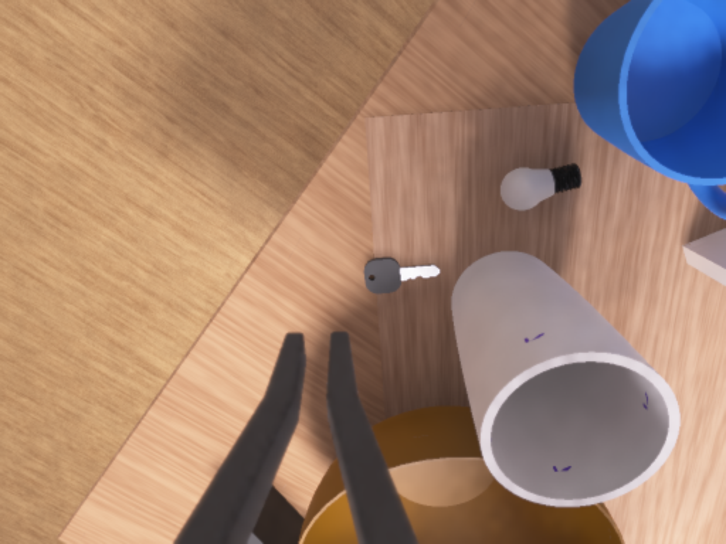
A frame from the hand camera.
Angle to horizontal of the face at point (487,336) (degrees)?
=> ~89 degrees
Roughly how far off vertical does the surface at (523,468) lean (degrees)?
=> ~0 degrees
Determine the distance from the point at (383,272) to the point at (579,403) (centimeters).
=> ~12.5 centimeters
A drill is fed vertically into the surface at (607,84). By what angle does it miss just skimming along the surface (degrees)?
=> ~6 degrees
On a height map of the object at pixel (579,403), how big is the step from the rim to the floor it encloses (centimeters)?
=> ~11.5 centimeters
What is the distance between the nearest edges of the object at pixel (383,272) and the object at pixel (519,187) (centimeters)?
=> ~5.4 centimeters
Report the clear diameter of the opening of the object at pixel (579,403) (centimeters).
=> ~6.6 centimeters
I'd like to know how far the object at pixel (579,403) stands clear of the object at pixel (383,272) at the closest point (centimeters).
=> ~1.3 centimeters
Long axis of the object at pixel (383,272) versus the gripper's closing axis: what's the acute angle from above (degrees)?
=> ~6 degrees
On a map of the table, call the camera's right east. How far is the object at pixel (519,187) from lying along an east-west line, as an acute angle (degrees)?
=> ~15 degrees
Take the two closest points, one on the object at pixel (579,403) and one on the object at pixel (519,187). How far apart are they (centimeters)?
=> ~2.7 centimeters
